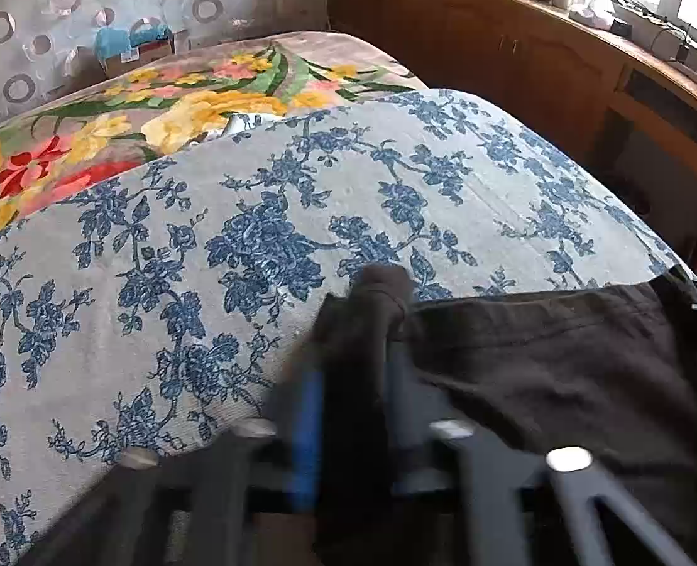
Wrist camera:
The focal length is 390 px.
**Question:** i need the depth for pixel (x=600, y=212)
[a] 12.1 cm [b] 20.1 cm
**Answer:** [b]

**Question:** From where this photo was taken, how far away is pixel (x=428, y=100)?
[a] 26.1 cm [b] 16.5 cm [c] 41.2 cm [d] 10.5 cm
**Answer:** [a]

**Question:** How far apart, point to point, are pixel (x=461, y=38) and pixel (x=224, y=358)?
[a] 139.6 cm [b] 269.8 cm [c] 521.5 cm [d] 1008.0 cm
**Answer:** [a]

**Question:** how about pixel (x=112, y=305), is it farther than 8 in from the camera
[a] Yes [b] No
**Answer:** [b]

